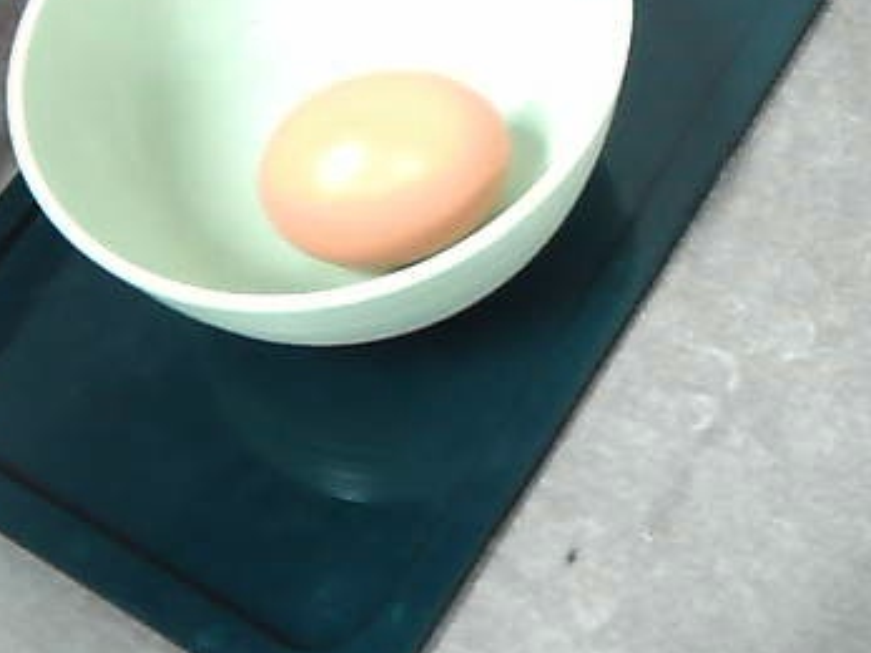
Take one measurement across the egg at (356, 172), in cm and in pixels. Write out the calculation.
True size ~ 5.6 cm
Endpoints: (259, 172), (508, 172)
Size in pixels = 508 - 259 = 249 px
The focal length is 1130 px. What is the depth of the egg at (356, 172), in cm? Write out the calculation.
Distance = focal length * true size / size in pixels = 1130 * 5.6 / 249 = 25.4 cm
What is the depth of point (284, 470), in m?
0.269
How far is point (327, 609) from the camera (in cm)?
25.5
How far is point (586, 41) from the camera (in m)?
0.250
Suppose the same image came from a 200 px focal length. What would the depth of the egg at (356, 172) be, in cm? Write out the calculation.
Distance = focal length * true size / size in pixels = 200 * 5.6 / 249 = 4.5 cm
